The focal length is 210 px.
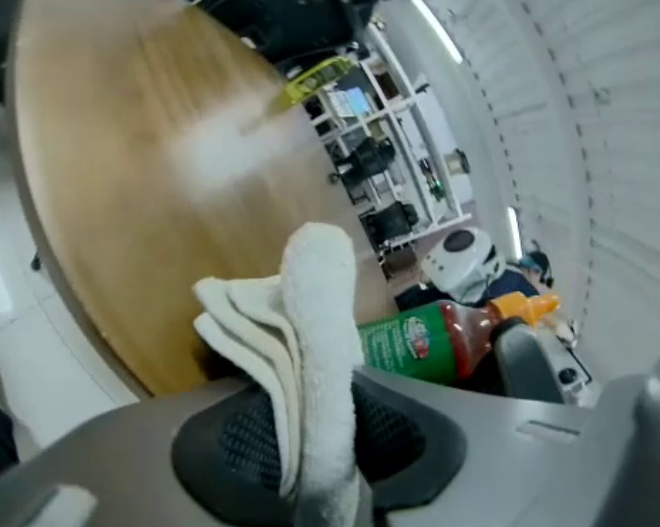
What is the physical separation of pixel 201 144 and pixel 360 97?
2.904m

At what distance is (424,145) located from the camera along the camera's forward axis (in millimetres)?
3151

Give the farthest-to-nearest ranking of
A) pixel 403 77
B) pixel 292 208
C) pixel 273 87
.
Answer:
1. pixel 403 77
2. pixel 273 87
3. pixel 292 208

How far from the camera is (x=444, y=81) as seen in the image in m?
2.691

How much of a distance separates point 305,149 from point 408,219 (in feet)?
10.070

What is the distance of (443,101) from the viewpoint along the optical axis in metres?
2.982

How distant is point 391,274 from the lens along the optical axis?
239.78 inches

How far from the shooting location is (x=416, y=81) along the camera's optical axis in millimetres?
3460

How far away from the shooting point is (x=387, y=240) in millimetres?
3309

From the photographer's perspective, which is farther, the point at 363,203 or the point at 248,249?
the point at 363,203

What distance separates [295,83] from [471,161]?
416.3 cm

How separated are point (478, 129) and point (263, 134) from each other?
4.122 m

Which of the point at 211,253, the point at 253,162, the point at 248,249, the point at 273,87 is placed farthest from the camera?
the point at 273,87

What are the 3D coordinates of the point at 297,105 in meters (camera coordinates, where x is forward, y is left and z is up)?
(0.459, 0.074, 0.393)

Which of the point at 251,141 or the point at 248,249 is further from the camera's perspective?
the point at 251,141

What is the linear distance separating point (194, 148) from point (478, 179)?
454.7 centimetres

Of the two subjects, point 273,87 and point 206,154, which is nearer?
point 206,154

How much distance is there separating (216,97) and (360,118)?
3251mm

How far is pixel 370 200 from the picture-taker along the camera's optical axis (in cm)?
275.6

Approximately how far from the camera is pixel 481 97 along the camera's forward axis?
95.06 inches

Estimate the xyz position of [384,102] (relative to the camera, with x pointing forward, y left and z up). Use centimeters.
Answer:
(260.0, -80.3, 227.1)

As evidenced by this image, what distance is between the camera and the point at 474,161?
3.246 meters

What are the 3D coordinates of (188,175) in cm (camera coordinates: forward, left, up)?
(10.7, 8.3, 5.3)
